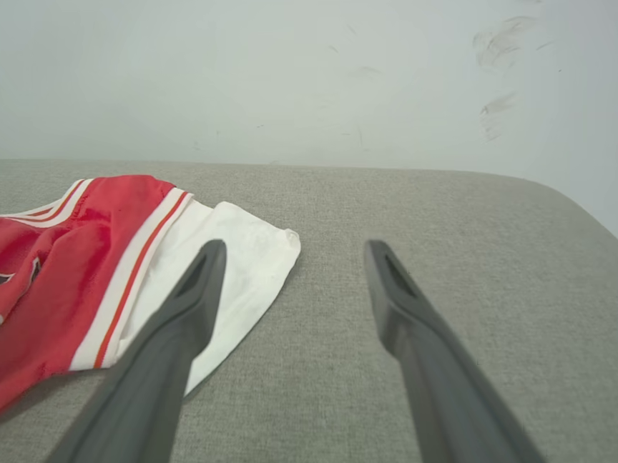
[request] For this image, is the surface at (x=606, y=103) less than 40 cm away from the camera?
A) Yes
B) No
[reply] B
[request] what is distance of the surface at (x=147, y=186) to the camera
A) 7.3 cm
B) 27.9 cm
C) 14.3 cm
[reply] B
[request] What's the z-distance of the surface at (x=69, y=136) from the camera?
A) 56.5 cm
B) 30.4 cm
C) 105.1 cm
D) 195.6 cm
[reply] A
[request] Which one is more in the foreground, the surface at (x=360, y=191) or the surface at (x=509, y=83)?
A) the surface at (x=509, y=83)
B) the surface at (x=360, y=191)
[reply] B
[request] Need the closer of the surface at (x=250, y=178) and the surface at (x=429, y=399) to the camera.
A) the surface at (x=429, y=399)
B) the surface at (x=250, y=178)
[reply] A
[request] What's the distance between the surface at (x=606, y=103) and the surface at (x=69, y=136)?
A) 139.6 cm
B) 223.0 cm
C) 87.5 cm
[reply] C
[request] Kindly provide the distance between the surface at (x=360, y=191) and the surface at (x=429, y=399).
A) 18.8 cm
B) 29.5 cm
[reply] B
